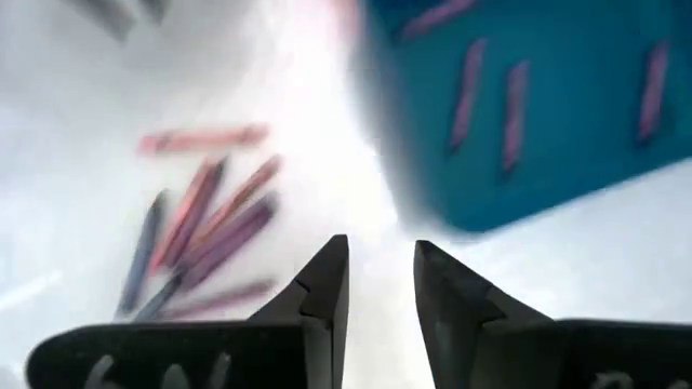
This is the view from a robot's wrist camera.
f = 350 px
Relative to the camera, what is the 3D location of the pink strip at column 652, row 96? Give three values in inches along the axes x right, y down, z forward.
=> [9.7, -3.1, 11.0]
The camera defines the axes x right, y down, z forward. What's the position of the purple crayon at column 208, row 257 relative to it in inches?
=> [-4.4, 1.9, 10.8]
